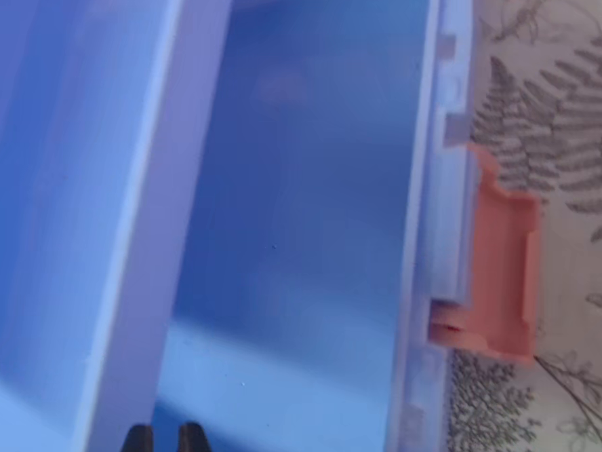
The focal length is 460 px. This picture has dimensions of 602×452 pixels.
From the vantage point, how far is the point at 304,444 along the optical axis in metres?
0.184

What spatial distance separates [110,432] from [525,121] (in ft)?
0.538

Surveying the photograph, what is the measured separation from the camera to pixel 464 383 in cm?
17.5

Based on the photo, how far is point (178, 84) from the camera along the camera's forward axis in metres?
0.113

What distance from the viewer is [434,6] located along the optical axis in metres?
0.116

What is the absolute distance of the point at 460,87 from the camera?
0.363 feet

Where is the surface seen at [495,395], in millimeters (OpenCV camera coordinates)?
(56, 49, 171)

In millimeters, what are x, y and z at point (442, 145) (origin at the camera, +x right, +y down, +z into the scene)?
(28, -17, 111)

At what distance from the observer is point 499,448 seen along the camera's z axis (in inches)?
6.60

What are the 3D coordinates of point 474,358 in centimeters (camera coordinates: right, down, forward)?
(5.2, 3.9, 17.5)

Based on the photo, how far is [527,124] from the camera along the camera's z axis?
18.4cm

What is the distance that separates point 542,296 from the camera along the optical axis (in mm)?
172

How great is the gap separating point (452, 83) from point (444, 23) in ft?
0.049

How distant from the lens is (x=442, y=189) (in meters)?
0.110
